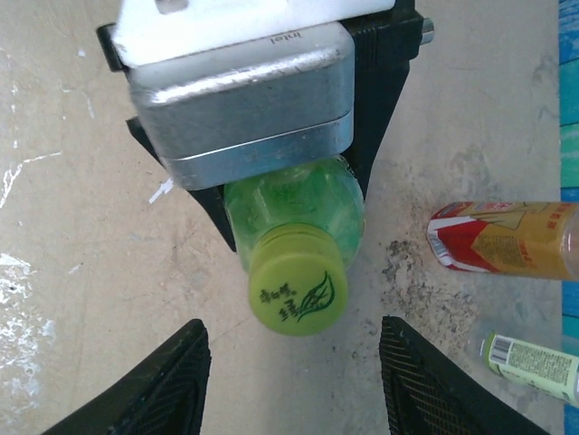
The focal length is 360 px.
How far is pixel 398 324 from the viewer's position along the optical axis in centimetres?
8.4

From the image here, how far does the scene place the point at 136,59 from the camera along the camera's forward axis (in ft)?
0.20

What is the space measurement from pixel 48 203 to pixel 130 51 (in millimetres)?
231

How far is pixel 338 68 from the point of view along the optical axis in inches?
2.41

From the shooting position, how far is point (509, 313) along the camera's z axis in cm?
46.2

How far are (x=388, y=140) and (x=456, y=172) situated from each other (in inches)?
4.26

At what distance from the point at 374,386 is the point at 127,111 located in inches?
13.55

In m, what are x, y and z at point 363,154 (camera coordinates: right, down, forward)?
(0.031, -0.026, 0.149)

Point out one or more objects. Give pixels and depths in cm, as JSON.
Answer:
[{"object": "metal housing", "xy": [244, 100], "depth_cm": 6.1}]

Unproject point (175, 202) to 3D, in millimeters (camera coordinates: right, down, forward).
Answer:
(-91, -10, 280)

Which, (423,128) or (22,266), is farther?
(423,128)

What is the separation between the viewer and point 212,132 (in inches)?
2.53

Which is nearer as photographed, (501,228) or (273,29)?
(273,29)

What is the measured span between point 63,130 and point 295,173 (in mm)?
205

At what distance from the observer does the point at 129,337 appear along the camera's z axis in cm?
26.4

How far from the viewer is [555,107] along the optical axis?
0.52 m

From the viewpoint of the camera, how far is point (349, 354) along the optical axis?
0.35m

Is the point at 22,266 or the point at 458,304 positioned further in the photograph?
the point at 458,304
